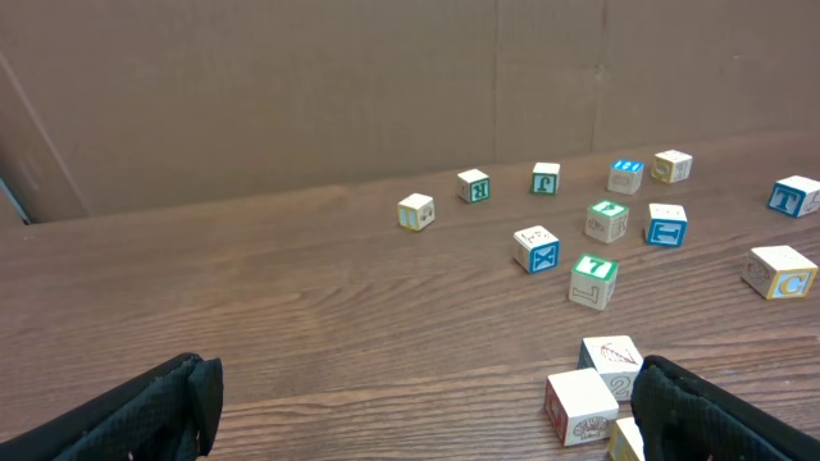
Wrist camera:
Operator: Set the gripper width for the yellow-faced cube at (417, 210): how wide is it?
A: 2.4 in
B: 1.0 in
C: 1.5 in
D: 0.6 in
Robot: C
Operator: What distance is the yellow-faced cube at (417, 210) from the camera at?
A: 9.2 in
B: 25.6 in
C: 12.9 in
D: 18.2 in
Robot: D
